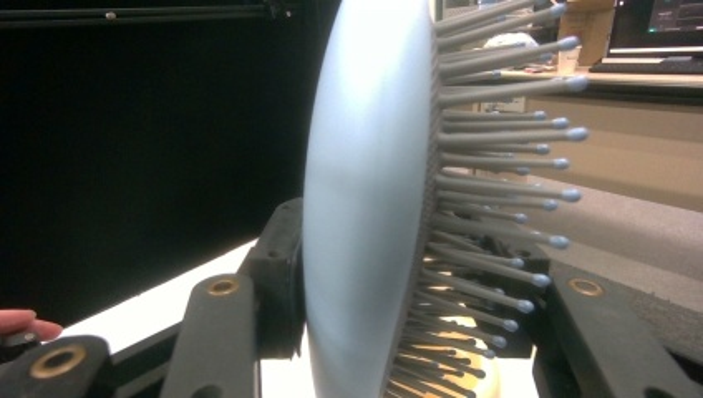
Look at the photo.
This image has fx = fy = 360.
> closest to cam between pixel (669, 90) and pixel (665, 52)?
It looks like pixel (669, 90) is nearer.
> If I'm looking through this camera, how far away is pixel (528, 344)?
I'd say 76mm.
> Report the depth value at pixel (57, 24).
Maybe 913mm.
> How far does the camera sit from pixel (685, 264)?
Somewhere near 1456mm.
> What's the range from the camera to pixel (181, 173)?
Somewhere near 1200mm.
> Depth reading at pixel (90, 247)?
1073mm, roughly.
